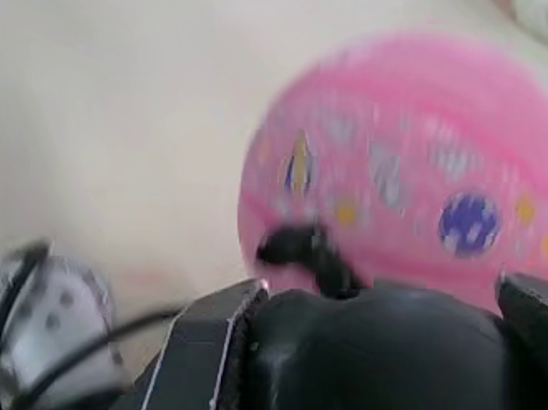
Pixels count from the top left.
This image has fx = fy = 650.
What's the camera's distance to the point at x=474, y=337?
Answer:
7.5 cm.
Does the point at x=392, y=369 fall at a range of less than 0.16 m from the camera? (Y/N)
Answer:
Y.
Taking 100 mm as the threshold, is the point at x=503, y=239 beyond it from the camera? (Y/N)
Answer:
Y.
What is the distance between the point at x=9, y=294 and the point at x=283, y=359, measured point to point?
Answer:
23.4 cm.
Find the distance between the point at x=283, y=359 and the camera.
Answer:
7.2 cm.
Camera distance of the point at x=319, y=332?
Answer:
7.4 cm.
